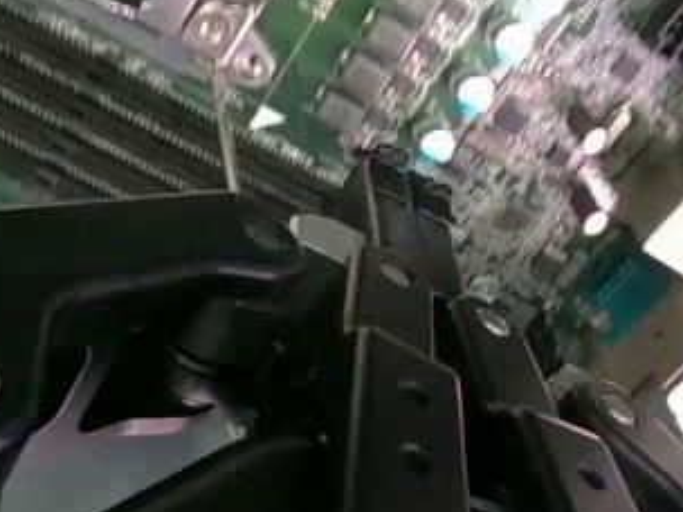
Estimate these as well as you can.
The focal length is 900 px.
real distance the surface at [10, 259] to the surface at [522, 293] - 0.172 m
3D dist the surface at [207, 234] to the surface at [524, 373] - 0.043 m
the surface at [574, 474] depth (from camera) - 0.091 m
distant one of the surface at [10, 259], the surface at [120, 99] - the surface at [120, 99]
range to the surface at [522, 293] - 0.238 m
